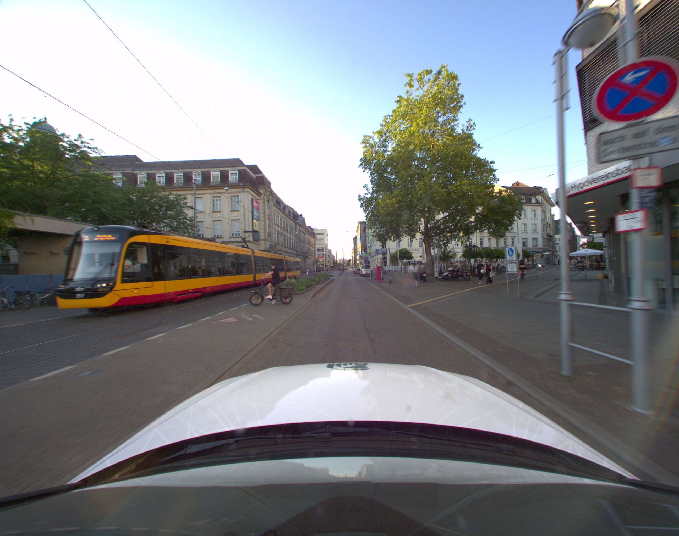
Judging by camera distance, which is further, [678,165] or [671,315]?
[671,315]

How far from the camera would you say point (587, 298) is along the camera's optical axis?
908 cm

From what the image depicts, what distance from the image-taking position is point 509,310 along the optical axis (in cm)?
778

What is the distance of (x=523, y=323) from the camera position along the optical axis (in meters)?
6.17

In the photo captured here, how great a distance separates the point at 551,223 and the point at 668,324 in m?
4.46

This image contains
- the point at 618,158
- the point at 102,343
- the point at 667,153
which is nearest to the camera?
the point at 667,153

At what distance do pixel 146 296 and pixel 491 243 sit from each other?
2752 inches

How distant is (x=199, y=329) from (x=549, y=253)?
8422cm

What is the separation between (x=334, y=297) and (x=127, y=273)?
29.0 ft

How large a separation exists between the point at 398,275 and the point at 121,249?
30.4 meters

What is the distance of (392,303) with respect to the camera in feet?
35.8

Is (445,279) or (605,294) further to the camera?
(445,279)

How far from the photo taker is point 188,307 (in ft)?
36.4

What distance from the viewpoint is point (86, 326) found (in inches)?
306

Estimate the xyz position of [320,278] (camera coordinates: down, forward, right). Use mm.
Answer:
(1257, 26071, -2435)

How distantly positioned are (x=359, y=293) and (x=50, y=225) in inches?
708

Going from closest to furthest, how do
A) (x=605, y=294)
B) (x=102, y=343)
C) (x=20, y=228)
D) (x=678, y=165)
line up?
(x=678, y=165)
(x=102, y=343)
(x=605, y=294)
(x=20, y=228)

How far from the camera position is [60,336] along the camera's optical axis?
6.48m

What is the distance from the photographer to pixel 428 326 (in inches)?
264

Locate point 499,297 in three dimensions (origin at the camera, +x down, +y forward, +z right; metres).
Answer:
(1.29, 10.80, 6.60)

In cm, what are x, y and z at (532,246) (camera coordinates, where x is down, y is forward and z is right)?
(-504, 6644, 4914)

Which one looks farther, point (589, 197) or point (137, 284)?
point (137, 284)

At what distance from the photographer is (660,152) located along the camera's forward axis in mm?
2473
